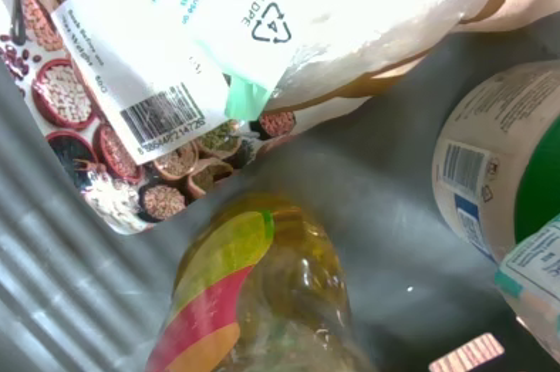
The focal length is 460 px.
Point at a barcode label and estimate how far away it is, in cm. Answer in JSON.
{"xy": [165, 114], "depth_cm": 13.6}
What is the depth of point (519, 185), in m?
0.109
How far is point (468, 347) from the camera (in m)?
0.172
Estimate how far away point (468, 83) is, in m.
0.158
